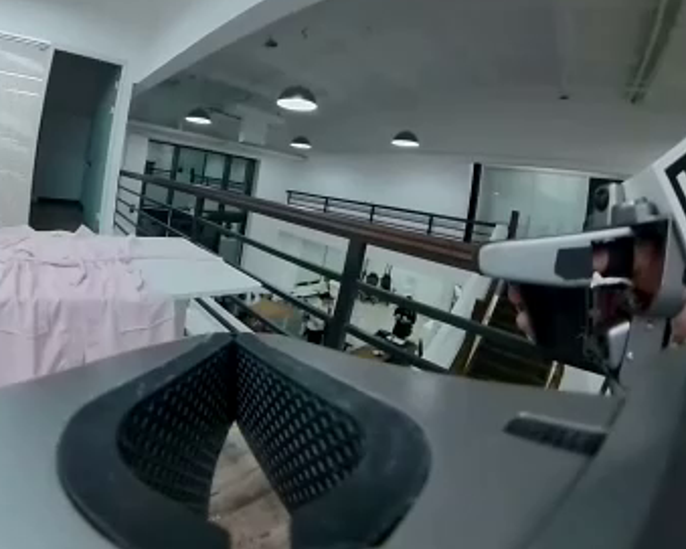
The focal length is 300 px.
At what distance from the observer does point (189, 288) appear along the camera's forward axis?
766mm

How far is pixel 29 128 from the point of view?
181.9cm

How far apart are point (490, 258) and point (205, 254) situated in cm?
109.9

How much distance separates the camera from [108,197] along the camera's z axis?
9.194ft

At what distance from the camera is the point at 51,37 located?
1.577m

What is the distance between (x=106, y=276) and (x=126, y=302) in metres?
0.114

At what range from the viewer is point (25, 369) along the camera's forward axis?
431 millimetres

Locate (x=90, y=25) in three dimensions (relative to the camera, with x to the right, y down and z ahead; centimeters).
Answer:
(-268.8, -274.8, 183.6)

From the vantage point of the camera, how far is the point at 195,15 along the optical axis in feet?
5.760

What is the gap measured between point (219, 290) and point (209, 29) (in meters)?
2.115

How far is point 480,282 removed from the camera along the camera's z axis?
15.612ft

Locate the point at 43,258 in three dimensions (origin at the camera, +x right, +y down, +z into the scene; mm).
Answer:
(-790, 7, 572)

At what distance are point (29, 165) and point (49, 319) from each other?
3296mm

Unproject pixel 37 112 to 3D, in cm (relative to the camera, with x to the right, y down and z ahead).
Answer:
(-317.9, -160.1, 182.3)

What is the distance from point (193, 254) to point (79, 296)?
1.884ft

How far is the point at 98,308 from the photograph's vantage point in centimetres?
55.0

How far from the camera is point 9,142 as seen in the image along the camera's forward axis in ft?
5.567

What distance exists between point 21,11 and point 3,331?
12.711ft
